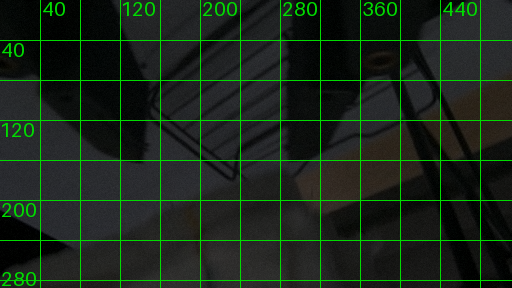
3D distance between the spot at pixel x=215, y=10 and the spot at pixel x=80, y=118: 26 centimetres
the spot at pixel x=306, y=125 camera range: 9 centimetres
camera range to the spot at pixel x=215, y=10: 32 centimetres
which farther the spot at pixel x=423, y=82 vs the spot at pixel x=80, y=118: The spot at pixel x=423, y=82
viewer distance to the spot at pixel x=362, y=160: 45 centimetres
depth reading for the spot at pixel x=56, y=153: 45 centimetres
